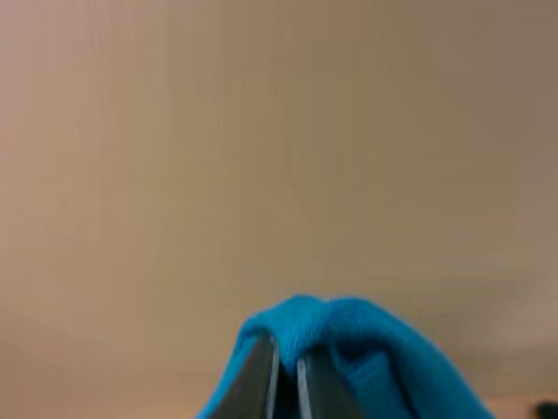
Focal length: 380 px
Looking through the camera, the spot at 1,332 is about 51.7 cm away.
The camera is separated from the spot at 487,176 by 45.8 cm.
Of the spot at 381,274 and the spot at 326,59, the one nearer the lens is the spot at 326,59.
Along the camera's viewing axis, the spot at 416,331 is 59.2 cm out.
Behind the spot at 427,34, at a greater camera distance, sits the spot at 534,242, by 15.1 cm.
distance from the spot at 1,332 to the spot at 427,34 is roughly 64.0 cm
